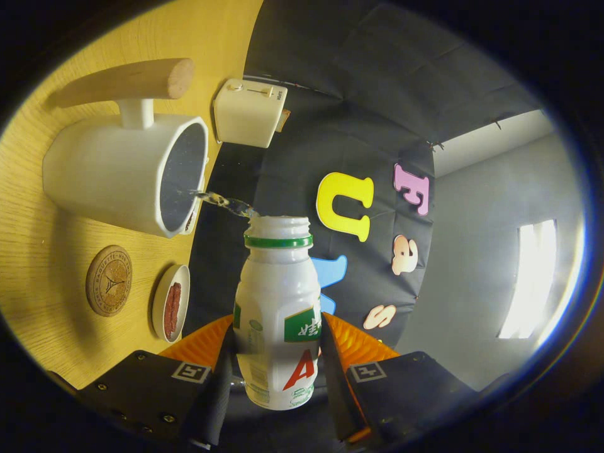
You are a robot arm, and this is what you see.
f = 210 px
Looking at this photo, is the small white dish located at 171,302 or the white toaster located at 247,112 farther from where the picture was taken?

white toaster

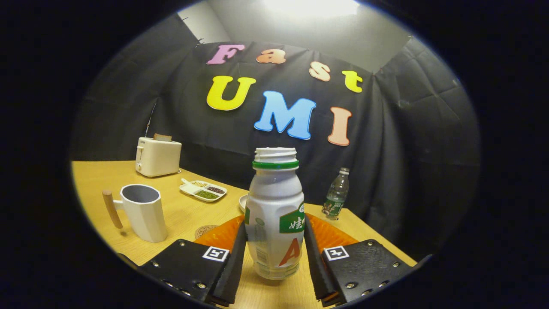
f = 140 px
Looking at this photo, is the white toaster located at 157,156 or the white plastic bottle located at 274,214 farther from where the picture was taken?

white toaster

